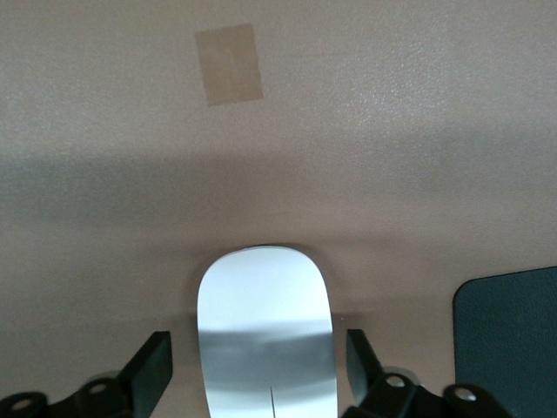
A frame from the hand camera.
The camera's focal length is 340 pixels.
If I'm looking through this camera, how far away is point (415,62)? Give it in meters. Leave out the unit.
0.144
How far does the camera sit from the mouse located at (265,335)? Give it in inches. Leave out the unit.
6.0
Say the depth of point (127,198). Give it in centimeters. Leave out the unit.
14.9
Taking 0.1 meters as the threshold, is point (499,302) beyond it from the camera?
yes
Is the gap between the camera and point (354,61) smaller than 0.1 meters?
no
